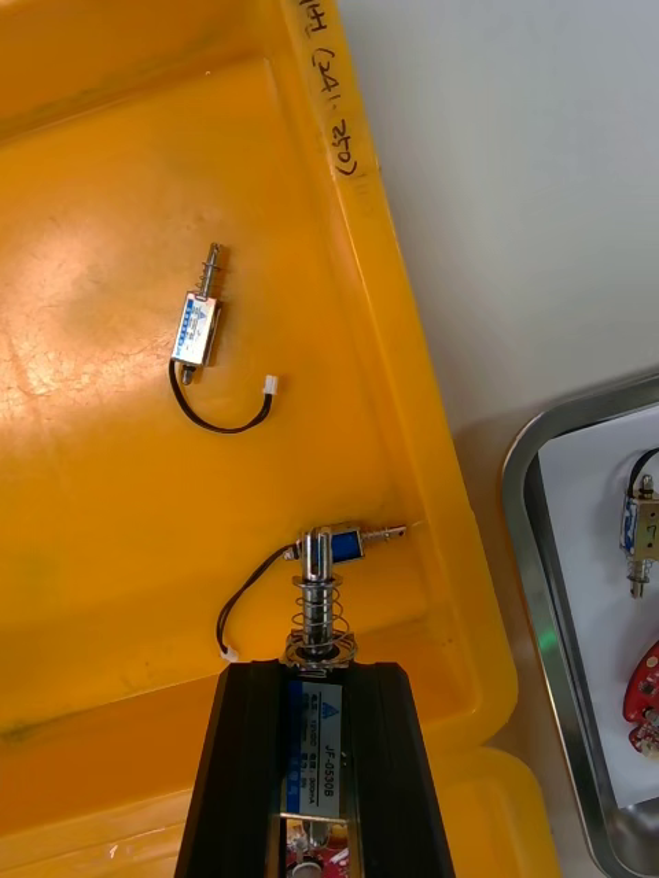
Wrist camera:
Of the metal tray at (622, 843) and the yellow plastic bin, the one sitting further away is the metal tray.
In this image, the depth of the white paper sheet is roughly 0.25 metres.
